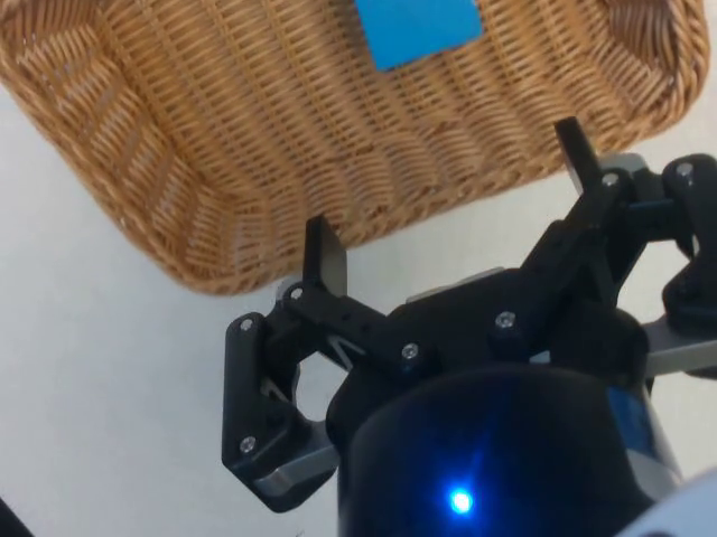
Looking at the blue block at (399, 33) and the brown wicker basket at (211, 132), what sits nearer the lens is the blue block.
